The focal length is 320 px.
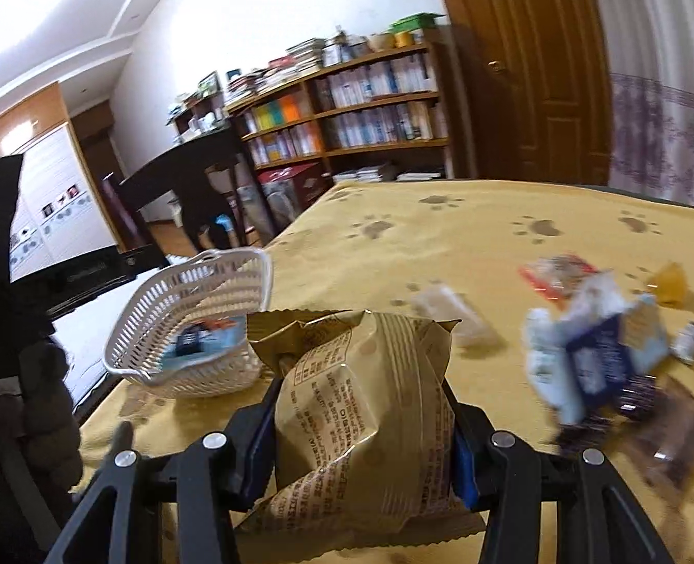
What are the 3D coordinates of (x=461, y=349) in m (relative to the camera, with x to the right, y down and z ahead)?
(0.093, 0.054, 0.243)

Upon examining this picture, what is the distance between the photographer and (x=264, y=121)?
2.101m

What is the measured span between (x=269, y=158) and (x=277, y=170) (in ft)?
0.790

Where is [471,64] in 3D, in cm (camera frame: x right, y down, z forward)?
(63.3, -115.1, 128.8)

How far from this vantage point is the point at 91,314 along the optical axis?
4.819 ft

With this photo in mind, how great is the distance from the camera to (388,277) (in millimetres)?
343

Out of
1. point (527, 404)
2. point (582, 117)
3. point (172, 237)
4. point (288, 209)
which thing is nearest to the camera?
point (527, 404)

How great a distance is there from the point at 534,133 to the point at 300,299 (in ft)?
5.365

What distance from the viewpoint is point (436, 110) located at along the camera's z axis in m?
1.404

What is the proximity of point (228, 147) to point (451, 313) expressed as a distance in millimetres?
799

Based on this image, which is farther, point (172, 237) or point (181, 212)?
point (172, 237)

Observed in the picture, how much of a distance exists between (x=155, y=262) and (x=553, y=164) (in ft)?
5.909

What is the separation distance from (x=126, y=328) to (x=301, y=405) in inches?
11.10

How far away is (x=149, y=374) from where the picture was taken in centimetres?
19.7

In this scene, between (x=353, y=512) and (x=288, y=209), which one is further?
(x=288, y=209)

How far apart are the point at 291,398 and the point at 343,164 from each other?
2.073m

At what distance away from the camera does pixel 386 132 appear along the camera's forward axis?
1667mm

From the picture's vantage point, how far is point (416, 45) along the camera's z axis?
118.9cm

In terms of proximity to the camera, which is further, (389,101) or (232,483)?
(389,101)

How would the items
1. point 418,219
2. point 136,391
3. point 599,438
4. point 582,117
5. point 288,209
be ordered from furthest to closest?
1. point 288,209
2. point 582,117
3. point 418,219
4. point 136,391
5. point 599,438

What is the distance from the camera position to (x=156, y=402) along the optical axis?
0.262 meters

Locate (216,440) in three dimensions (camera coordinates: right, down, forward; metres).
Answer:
(-0.035, 0.041, 0.071)

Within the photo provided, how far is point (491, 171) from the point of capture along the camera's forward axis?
5.311 feet
